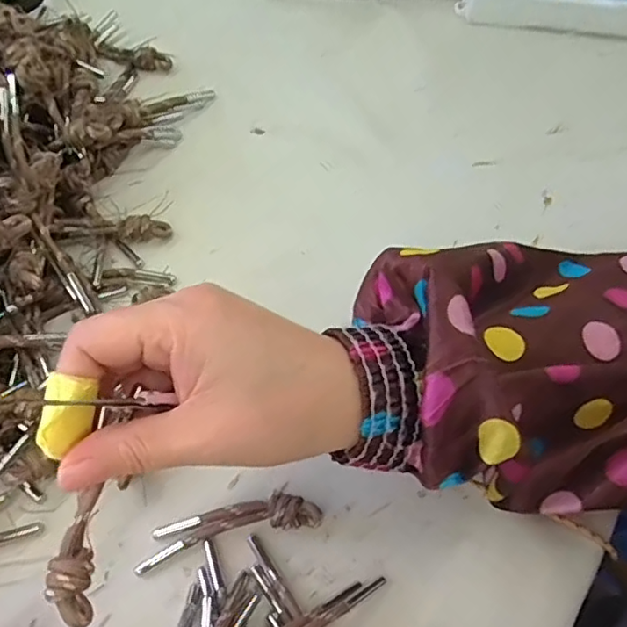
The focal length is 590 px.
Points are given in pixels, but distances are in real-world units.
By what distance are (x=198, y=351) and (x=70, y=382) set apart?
0.046m

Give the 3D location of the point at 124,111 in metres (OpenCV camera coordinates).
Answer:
(-0.126, -0.135, 0.393)

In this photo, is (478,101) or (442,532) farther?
(478,101)

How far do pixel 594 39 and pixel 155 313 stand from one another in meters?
0.464

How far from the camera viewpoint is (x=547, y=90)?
1.492 ft

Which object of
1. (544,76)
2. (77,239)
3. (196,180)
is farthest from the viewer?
(544,76)

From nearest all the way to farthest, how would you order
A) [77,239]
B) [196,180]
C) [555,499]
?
[555,499]
[77,239]
[196,180]

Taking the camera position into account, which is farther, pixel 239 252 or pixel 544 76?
pixel 544 76

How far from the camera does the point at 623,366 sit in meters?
0.249

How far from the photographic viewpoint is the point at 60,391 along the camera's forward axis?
202mm

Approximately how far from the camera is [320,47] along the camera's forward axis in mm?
482

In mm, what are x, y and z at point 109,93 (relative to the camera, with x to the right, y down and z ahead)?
(-151, -163, 437)

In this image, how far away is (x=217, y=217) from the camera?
395mm

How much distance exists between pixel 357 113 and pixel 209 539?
1.055ft

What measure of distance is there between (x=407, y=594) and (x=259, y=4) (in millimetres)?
467

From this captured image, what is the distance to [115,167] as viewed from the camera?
408mm

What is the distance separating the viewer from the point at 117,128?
39.0 centimetres

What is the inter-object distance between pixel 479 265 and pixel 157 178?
247mm

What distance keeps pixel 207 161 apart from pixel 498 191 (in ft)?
0.673

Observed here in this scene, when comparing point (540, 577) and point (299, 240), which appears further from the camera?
point (299, 240)

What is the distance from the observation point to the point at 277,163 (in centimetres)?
42.0

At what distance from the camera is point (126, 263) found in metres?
0.369

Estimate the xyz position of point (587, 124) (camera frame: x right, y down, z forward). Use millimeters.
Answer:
(196, -135, 423)
